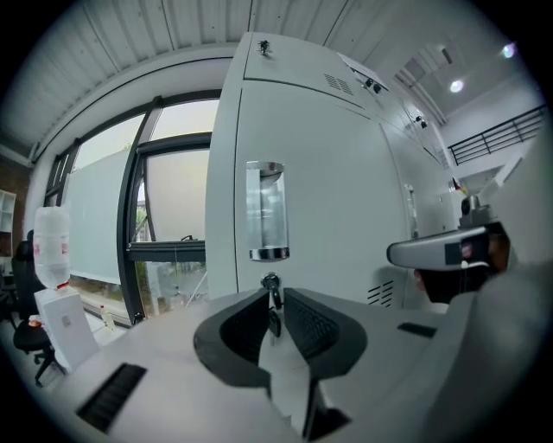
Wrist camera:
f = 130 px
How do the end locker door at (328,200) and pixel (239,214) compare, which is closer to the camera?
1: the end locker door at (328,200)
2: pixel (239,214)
2
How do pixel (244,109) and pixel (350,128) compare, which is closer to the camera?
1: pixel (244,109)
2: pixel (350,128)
1
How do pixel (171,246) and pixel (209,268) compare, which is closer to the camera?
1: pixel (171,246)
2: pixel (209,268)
2
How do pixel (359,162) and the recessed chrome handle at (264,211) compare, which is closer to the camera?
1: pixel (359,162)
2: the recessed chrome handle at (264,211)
2
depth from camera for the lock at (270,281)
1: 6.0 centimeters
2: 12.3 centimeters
2
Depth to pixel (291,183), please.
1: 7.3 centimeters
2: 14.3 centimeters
2
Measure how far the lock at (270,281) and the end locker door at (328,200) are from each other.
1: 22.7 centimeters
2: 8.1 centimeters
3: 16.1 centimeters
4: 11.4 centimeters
4
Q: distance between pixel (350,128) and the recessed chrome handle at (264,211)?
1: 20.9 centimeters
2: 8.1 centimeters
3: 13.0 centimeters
1
